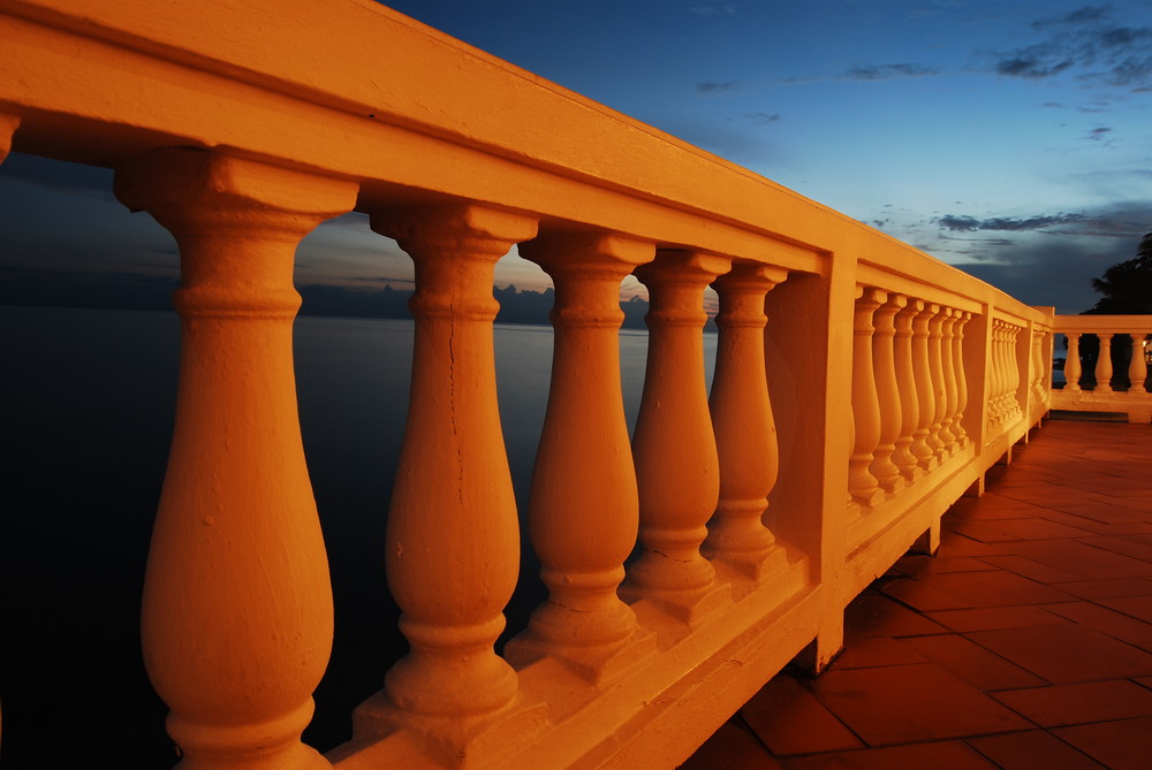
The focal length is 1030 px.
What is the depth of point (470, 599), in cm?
107.8
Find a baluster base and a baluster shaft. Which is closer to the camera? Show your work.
Baluster base: pixel (580, 653), depth ≈ 127.0 cm
Baluster shaft: pixel (452, 471), depth ≈ 105.2 cm
Compare the depths: 105.2 < 127.0
Closer: baluster shaft
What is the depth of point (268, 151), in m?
0.845
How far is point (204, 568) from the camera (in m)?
0.863
